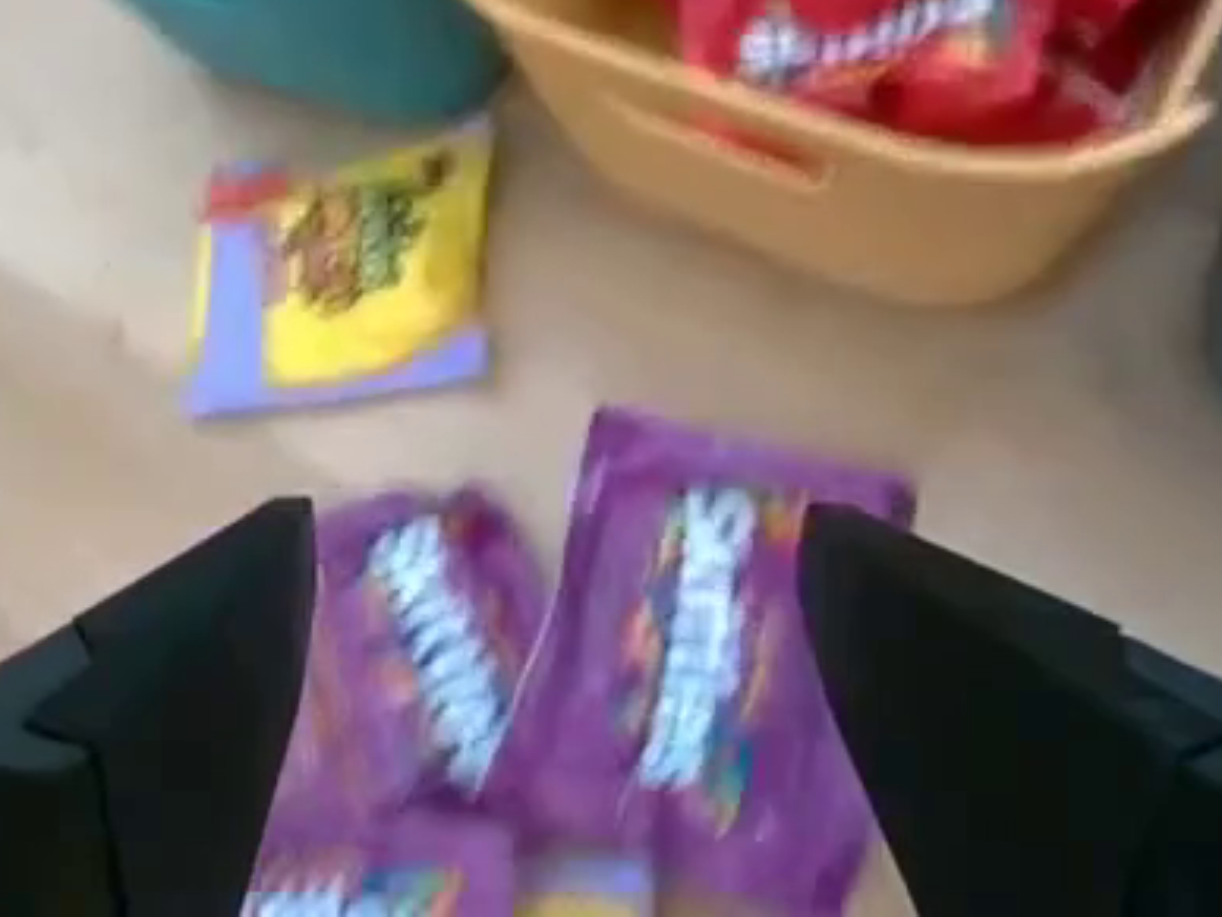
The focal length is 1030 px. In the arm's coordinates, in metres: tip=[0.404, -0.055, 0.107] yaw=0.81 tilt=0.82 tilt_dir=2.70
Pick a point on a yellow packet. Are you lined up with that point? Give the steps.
Yellow packet: at (348, 259)
Where the gripper would land if it went straight down: (692, 653)
Offset right in the picture ≈ -0.078 m
Offset up in the picture ≈ 0.098 m
Picture right, in the arm's axes = (cos(yaw), sin(yaw)) = (cos(0.81), sin(0.81)) = (0.689, 0.724)
Picture up, in the arm's axes = (-sin(yaw), cos(yaw)) = (-0.724, 0.689)
Move = offset right × picture right + offset up × picture up = -0.078 × (0.689, 0.724) + 0.098 × (-0.724, 0.689) = (-0.125, 0.011) m
Goal = tip + move = (0.404, -0.055) + (-0.125, 0.011) = (0.279, -0.044) m
Length of the move = √((-0.125)² + 0.011²) = 0.125 m
Lined up (within 0.02 m)? 0.125 ≥ 0.02, so no
